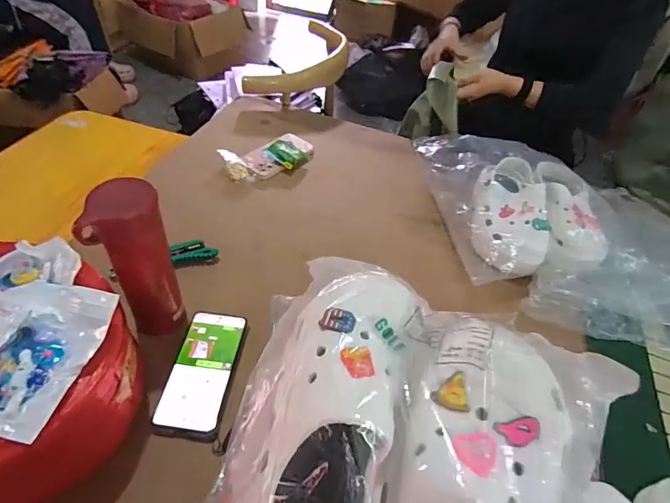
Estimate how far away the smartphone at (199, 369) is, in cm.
52.7
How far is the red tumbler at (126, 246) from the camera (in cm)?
49.6
